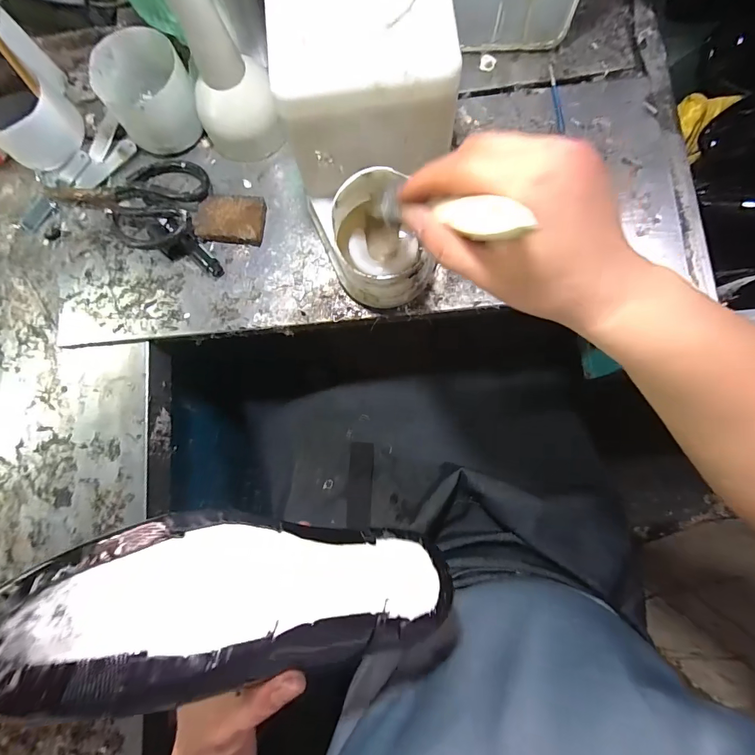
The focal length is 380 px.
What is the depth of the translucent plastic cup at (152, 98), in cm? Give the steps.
Edges: (112, 32), (180, 153)
True span ≈ 14.4 cm
Apparent span = √((180 − 112)² + (153 − 32)²) = 139 px
Distance from the camera = focal length × true span ÷ apparent span = 380 × 14.4 ÷ 139 = 39.4 cm
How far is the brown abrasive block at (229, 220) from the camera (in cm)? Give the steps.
Edges: (192, 220), (265, 220)
True span ≈ 7.8 cm
Apparent span = 265 − 192 = 73 px
Distance from the camera = focal length × true span ÷ apparent span = 380 × 7.8 ÷ 73 = 40.6 cm
